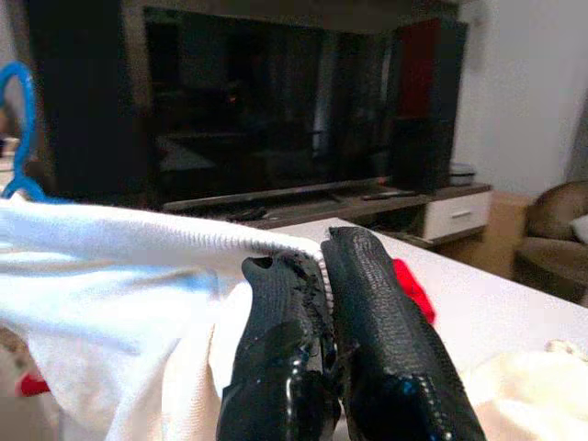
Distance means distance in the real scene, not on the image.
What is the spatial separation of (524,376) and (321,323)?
386mm

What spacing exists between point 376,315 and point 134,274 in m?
0.104

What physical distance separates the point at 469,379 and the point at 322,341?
399 mm

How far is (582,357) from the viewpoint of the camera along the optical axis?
41.6cm

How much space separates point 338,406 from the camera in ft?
0.207

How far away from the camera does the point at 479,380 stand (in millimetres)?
377

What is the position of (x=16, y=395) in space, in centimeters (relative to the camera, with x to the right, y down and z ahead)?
(-29.8, 19.4, 40.1)

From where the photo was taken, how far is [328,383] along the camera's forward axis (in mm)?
61

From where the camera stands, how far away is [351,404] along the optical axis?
0.062 meters

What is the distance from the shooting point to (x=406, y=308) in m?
0.065

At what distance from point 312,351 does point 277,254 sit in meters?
0.028

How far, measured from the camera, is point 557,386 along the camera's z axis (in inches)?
12.85

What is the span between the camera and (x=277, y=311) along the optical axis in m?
0.065

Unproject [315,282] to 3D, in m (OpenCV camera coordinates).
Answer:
(0.005, 0.013, 0.075)

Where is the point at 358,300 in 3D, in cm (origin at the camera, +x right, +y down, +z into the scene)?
(1.2, 1.6, 6.8)

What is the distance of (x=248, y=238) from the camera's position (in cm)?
9.3

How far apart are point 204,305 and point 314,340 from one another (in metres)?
0.072
